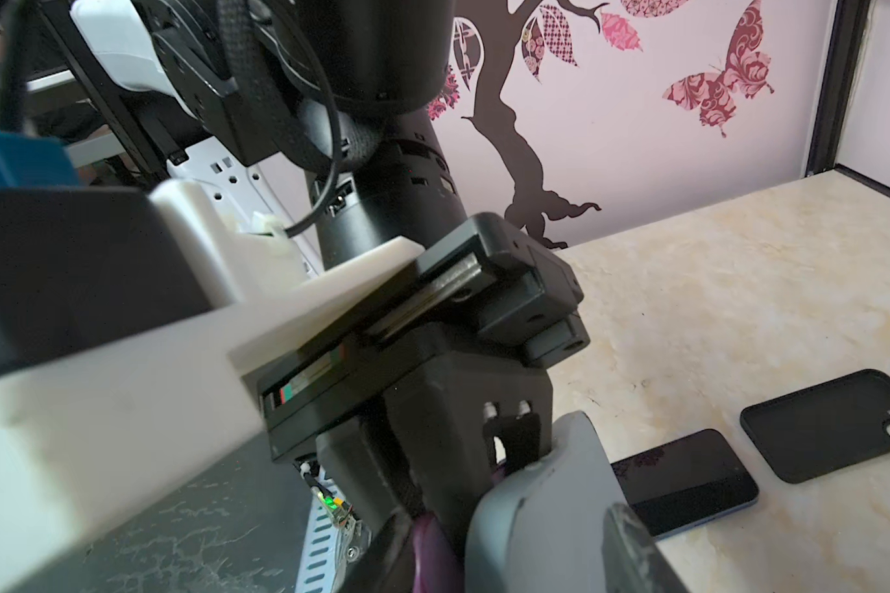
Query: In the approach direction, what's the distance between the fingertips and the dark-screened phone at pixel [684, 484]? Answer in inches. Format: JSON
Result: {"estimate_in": 8.1}
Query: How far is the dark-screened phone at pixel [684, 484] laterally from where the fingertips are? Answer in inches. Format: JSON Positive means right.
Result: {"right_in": 6.3}
